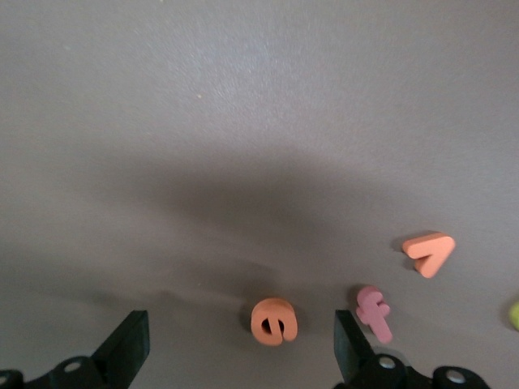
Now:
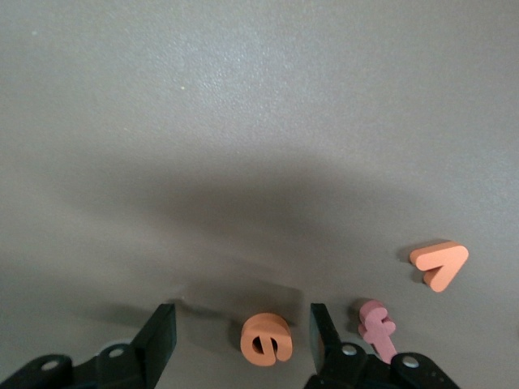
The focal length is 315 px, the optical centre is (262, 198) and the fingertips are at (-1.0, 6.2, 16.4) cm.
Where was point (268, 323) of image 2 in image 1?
[276, 306]
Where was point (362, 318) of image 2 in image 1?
[359, 301]
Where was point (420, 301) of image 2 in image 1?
[411, 286]
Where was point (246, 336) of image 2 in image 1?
[255, 319]
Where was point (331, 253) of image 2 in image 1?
[331, 243]
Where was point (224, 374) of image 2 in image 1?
[235, 353]
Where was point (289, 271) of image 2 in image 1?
[292, 260]
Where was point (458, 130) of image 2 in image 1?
[446, 133]
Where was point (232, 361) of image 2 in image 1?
[242, 341]
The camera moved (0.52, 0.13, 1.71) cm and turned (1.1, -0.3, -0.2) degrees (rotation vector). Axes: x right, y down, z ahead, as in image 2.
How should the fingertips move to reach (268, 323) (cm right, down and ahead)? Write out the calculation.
Same point in image 1: (276, 306)
Lens distortion: small
Without the rotation = (276, 306) rotated by (-1.1, 0.3, 0.2) degrees = (277, 313)
Shift in y = 313 - 323 = -10 px
Pixels from centre = 313 - 198 = 115 px
Depth = (focal length · move down - pixels from centre · move ahead) / shift = (315 · 0.13 - 115 · 1.71) / (-10) = (40.95 - 196.65) / (-10) = -155.7 / (-10) = 15.6 cm
Right of the camera = (x - centre x) · depth / focal length = (268 - 262) · 15.6 / 315 = 0.3 cm
Down from the camera = (y - centre y) · depth / focal length = (323 - 198) · 15.6 / 315 = 6.2 cm
Offset = (right, down, depth) - fingertips = (0.3, 6.2, 15.6) - (-1.0, 6.2, 16.4) = (1.3, 0.0, -0.8) cm
Is that point where the fingertips would close? yes
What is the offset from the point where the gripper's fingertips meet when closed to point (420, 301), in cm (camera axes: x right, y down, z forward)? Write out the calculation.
Same point in image 1: (411, 286)
Lens distortion: small
Without the rotation = (411, 286) rotated by (-1.1, 0.3, 0.2) degrees = (414, 293)
Shift in y = 293 - 301 = -8 px, too small to triangulate
Depth ≈ 16.2 cm
Right of the camera = (x - centre x) · depth / focal length = (420 - 262) · 16.2 / 315 = 8.1 cm
Down from the camera = (y - centre y) · depth / focal length = (301 - 198) · 16.2 / 315 = 5.3 cm
Offset = (right, down, depth) - fingertips = (8.1, 5.3, 16.2) - (-1.0, 6.2, 16.4) = (9.1, -0.9, -0.2) cm
Is that point where the fingertips would close? no
